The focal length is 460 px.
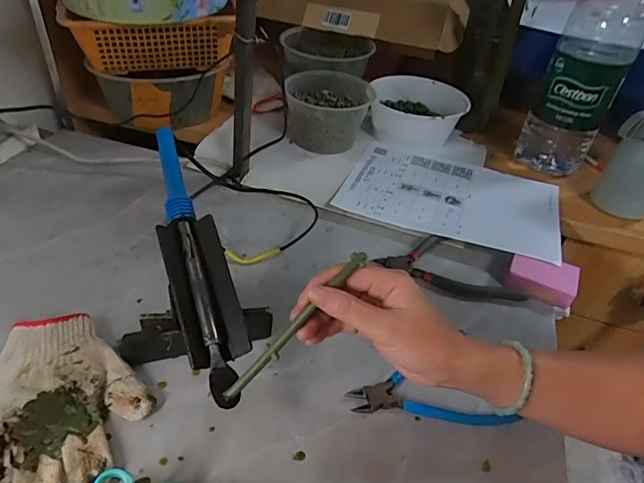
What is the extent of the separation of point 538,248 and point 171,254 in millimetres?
442

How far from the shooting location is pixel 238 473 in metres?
0.373

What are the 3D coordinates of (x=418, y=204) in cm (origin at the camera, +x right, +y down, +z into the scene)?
(13.8, -5.3, 66.6)

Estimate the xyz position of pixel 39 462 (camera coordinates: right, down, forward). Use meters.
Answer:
(-0.224, 0.175, 0.353)

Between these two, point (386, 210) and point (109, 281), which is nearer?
point (109, 281)

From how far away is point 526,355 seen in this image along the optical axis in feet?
1.212

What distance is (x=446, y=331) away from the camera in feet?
1.193

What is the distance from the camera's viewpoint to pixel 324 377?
0.451 metres

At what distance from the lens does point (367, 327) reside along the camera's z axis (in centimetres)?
34.7

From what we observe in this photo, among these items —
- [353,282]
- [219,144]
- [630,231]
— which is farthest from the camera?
[219,144]

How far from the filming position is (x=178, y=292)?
394mm

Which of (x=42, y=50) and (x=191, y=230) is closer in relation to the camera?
(x=191, y=230)

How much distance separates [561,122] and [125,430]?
27.80 inches

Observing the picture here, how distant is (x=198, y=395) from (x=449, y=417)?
0.757 feet

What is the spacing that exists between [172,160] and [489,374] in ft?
1.146

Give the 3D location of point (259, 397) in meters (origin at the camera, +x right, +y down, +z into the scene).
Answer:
(-0.059, 0.146, 0.426)

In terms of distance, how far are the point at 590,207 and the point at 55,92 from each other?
928mm

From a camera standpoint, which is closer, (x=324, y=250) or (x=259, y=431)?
(x=259, y=431)

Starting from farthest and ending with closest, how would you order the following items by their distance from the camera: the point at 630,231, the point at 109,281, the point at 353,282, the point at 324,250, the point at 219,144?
the point at 219,144 > the point at 630,231 > the point at 324,250 > the point at 109,281 > the point at 353,282

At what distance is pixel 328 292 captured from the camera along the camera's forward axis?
352 millimetres

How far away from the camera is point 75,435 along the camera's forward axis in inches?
14.60

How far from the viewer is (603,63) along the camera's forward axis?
0.667 meters

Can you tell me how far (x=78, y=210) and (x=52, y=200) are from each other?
0.162 ft
